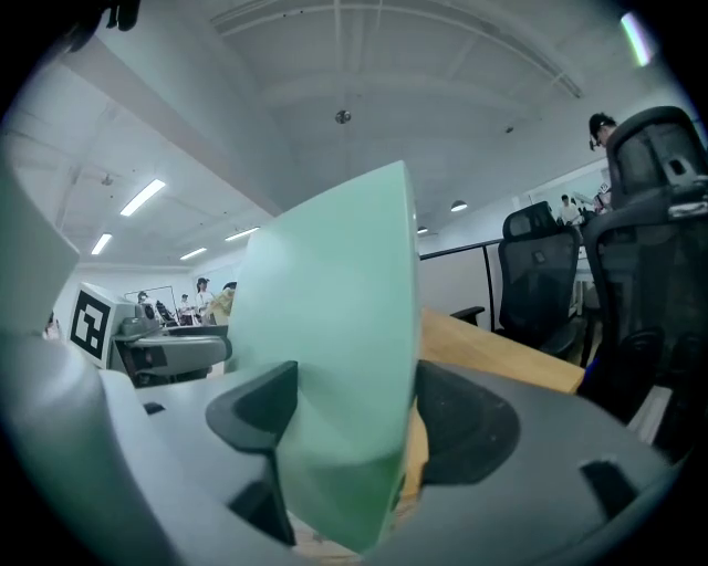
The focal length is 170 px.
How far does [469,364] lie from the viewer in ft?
0.950

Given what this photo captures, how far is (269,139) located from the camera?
1.830 meters

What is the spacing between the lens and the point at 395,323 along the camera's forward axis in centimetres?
8.5

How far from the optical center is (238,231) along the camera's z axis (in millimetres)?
4366

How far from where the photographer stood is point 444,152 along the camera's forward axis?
3135mm

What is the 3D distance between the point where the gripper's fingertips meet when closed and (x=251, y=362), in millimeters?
84

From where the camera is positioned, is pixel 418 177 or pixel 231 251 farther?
pixel 231 251

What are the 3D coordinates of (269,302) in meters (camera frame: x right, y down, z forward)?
(-0.069, 0.019, 0.127)

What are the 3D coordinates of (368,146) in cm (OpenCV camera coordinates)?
(31.3, -273.9, 289.8)

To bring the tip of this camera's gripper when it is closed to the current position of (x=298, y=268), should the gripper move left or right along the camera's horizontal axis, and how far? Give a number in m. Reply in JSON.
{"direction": "left", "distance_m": 0.034}

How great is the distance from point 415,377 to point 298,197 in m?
3.711

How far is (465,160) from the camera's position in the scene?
3.330 meters

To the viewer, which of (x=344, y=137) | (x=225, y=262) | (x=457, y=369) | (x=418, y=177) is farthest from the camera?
(x=225, y=262)

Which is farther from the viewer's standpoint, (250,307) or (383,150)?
(383,150)

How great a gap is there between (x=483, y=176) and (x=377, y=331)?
565.6 centimetres

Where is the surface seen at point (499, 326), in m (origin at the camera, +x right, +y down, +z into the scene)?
(1.030, 0.336, 0.935)

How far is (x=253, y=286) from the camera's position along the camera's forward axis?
5.55 inches

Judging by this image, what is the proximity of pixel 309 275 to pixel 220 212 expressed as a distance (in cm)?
494.1

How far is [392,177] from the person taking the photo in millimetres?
108

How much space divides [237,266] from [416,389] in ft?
20.828

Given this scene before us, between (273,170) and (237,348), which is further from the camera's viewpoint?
(273,170)

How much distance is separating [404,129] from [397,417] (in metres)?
3.960

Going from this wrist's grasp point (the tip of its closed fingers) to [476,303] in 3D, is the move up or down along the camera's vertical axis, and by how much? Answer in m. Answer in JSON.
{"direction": "down", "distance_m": 0.102}

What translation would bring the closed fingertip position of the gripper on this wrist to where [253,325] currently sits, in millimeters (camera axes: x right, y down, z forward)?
(-81, -12, 25)

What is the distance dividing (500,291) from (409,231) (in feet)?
4.227

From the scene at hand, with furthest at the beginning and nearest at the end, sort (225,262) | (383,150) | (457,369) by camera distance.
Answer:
(225,262), (383,150), (457,369)

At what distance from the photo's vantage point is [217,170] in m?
1.084
